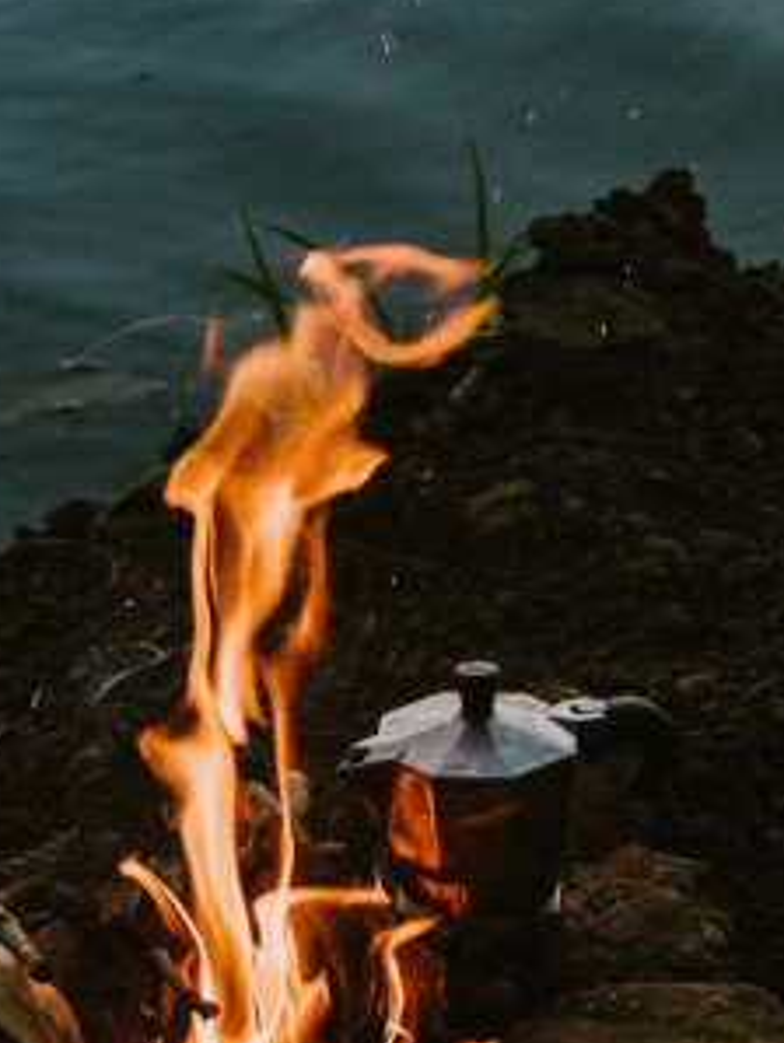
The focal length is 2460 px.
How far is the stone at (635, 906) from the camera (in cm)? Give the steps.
Edges: (559, 923), (730, 923)
True size ≈ 22.8 cm
Size in pixels = 730 - 559 = 171 px
Depth = focal length · true size / size in pixels = 2460 · 22.8 / 171 = 328.0 cm
